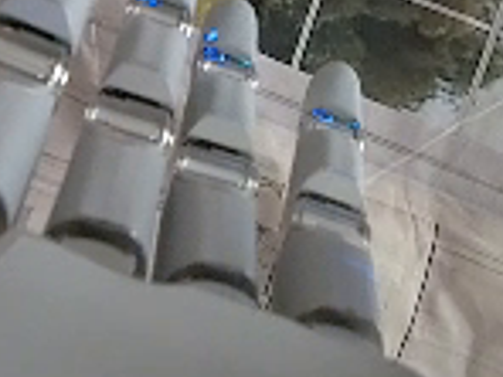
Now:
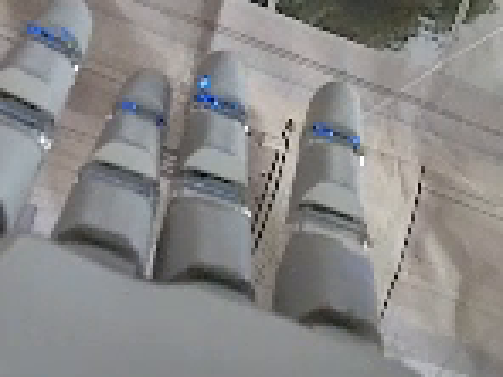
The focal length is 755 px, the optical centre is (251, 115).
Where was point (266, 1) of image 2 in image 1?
[290, 59]
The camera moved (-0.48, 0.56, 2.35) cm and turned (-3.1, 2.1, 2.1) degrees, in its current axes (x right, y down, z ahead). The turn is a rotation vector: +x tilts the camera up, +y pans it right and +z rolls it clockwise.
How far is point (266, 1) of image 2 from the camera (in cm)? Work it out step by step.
In image 1: (290, 59)
Lens distortion: small, but non-square pixels can throw off triangulation
Estimated depth ~ 52.9 cm
